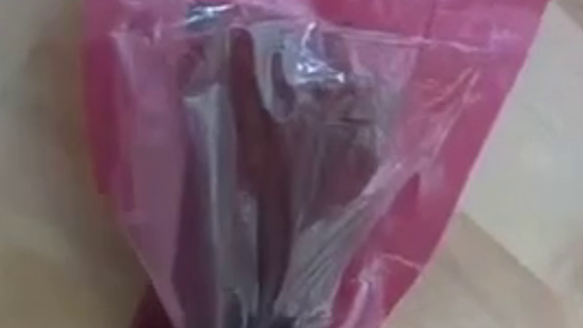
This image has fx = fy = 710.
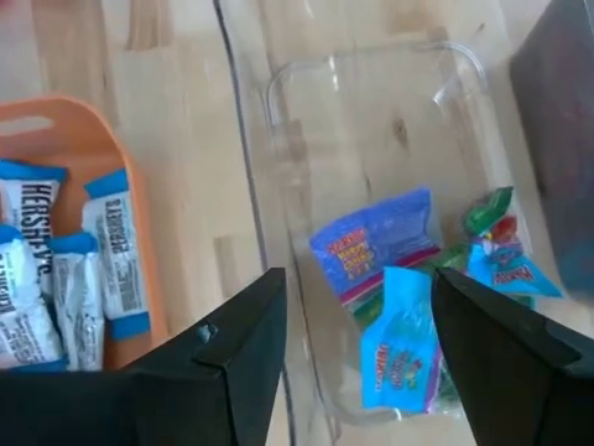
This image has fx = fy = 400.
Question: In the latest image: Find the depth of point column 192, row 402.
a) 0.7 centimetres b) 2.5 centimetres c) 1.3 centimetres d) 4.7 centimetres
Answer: d

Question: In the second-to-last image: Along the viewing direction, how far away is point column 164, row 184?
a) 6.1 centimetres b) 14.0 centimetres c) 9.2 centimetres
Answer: c

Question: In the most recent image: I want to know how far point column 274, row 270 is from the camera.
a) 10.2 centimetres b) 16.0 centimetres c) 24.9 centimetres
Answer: a

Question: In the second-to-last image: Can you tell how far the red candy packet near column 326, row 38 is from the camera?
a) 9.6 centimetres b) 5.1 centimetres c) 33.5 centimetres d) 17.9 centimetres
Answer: a

